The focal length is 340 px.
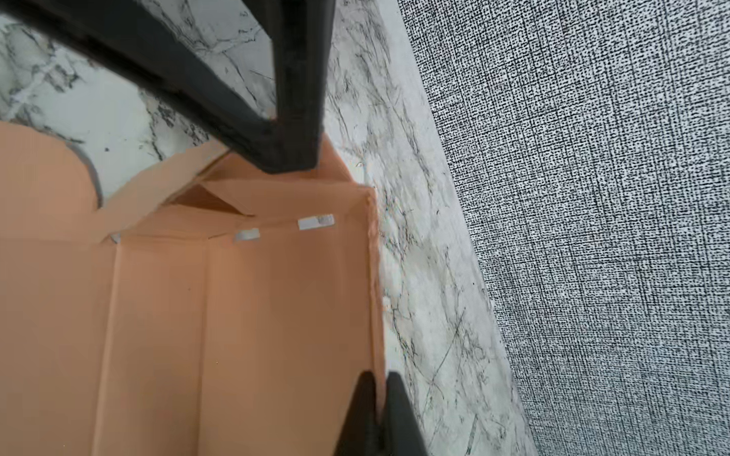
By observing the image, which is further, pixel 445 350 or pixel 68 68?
pixel 445 350

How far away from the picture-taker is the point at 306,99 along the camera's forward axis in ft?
0.228

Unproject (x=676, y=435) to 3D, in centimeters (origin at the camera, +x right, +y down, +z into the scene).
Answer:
(39.7, 24.5, 42.9)

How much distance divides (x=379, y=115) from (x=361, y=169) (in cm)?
7.1

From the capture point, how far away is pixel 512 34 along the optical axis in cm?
37.2

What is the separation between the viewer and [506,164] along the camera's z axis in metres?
0.425

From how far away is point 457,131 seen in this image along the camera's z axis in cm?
43.8

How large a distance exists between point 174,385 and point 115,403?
0.022m

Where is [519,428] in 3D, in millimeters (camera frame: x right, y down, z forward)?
(226, 268, 503)

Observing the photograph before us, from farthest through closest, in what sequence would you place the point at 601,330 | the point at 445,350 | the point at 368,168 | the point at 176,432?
1. the point at 601,330
2. the point at 445,350
3. the point at 368,168
4. the point at 176,432

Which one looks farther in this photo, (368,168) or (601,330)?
(601,330)

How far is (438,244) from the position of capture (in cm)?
39.4

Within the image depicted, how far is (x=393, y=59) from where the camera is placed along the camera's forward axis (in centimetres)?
37.9

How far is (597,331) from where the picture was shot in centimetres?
43.6

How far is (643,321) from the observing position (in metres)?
0.405

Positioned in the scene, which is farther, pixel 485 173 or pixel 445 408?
pixel 485 173

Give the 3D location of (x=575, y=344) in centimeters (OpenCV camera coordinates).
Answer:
(28.6, 14.6, 45.7)

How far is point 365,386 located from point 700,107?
0.429m

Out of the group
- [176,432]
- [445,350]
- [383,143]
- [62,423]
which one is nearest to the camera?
[62,423]

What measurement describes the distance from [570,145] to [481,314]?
0.228 meters

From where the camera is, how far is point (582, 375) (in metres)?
0.467

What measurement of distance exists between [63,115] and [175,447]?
145 mm

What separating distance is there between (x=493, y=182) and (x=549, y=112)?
10.3cm
